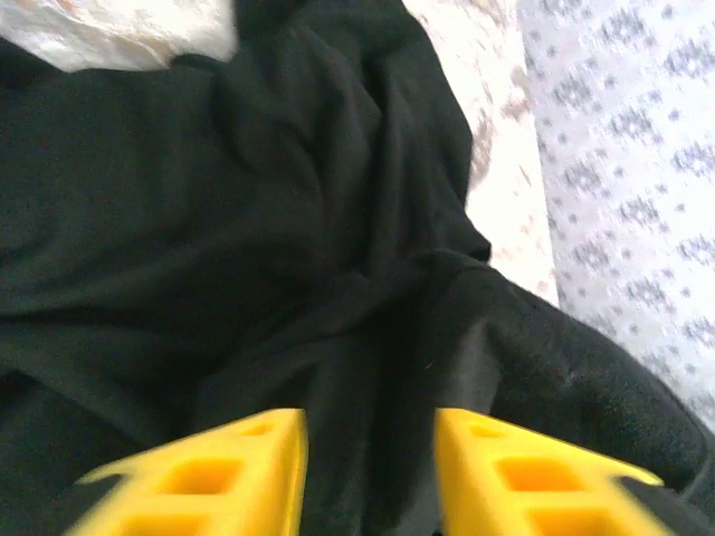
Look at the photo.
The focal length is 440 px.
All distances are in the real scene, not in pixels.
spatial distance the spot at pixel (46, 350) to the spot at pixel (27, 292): 2.2 cm
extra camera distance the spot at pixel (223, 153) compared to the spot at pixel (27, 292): 6.9 cm
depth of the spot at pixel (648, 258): 59.4 cm
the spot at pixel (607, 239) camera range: 61.9 cm
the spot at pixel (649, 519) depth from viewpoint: 5.3 cm
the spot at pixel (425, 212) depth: 31.5 cm
